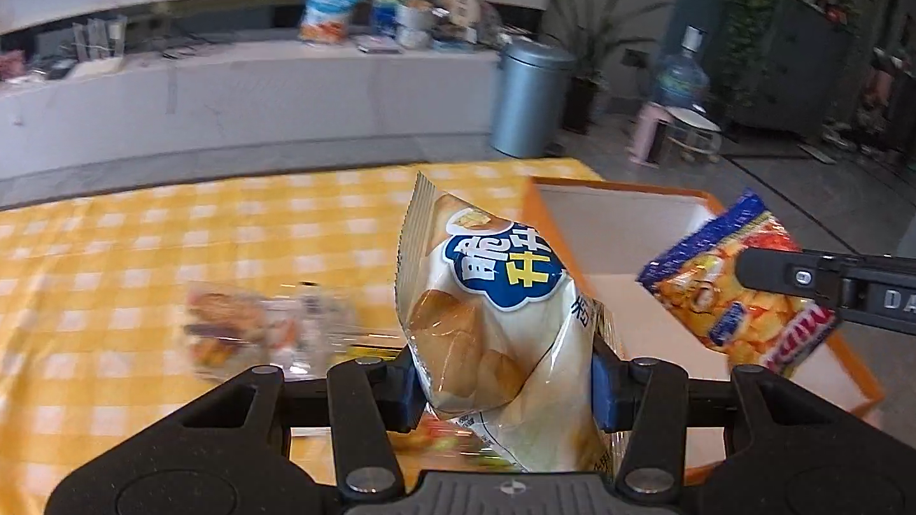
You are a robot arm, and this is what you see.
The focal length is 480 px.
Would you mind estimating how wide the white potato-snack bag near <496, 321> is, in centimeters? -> Something like 4.9 centimeters.
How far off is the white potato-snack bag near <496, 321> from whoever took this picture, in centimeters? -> Looks like 11.4 centimeters.
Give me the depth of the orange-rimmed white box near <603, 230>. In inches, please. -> Roughly 18.3 inches from the viewpoint.
